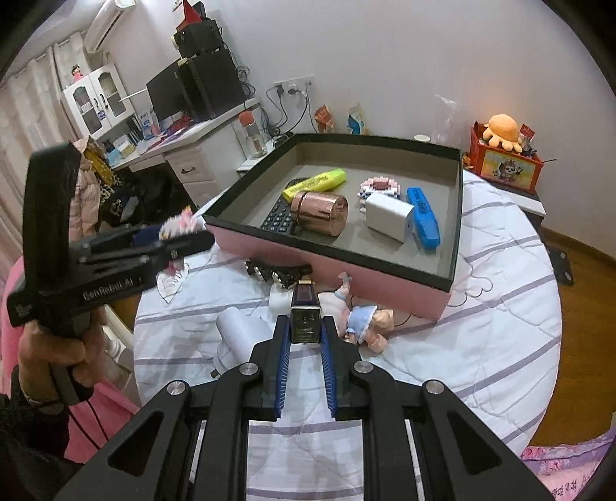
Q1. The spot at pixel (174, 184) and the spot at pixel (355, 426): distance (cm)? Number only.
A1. 198.2

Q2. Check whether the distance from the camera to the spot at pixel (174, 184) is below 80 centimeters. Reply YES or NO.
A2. NO.

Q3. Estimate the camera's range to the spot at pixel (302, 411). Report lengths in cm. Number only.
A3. 16.5

